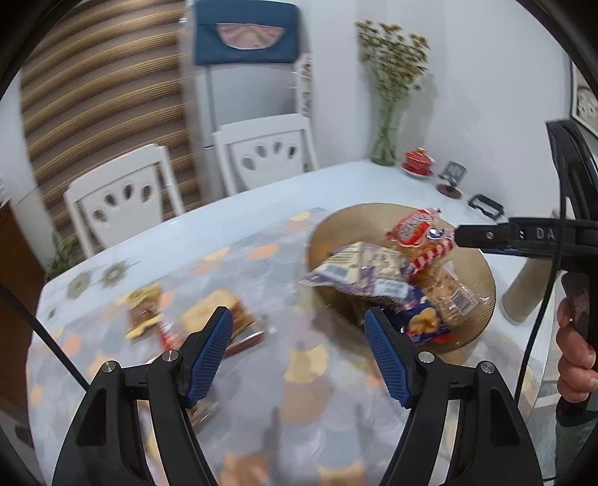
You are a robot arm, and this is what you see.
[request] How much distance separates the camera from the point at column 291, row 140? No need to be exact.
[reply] 0.75 m.
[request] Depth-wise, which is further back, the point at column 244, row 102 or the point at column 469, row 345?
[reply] The point at column 244, row 102.
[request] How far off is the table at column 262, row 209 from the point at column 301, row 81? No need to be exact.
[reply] 0.63 m.
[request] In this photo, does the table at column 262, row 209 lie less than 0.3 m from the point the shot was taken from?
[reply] No.
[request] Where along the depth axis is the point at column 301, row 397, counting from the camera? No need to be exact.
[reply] 0.21 m.
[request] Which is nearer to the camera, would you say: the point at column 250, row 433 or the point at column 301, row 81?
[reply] The point at column 250, row 433.
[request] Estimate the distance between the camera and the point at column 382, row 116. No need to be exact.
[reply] 0.67 m.
